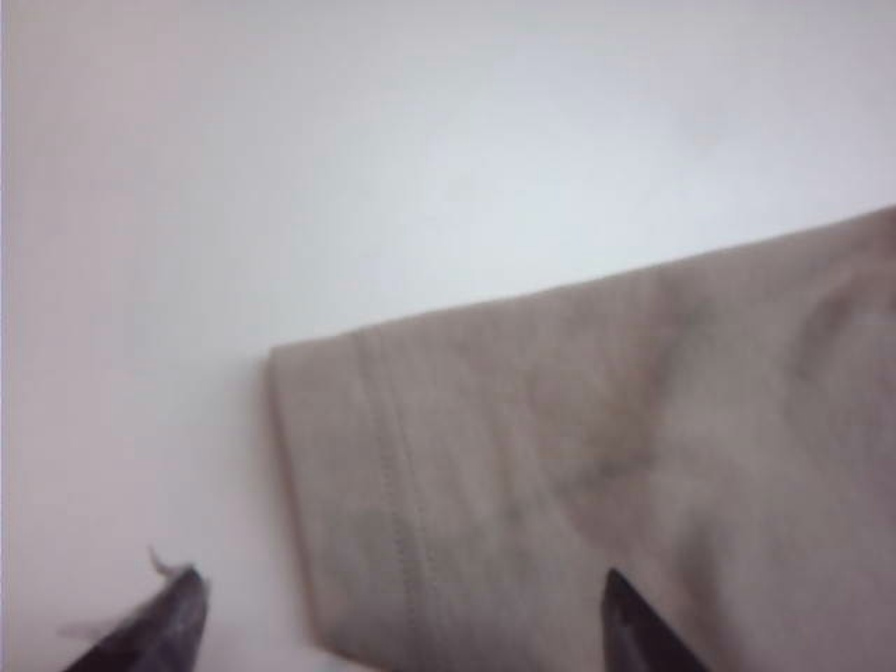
1. I need to know whether the stitched sleeve hem at pixel (399, 517) is less than 81 mm from the hand's fingertips. Reply YES or NO.
YES.
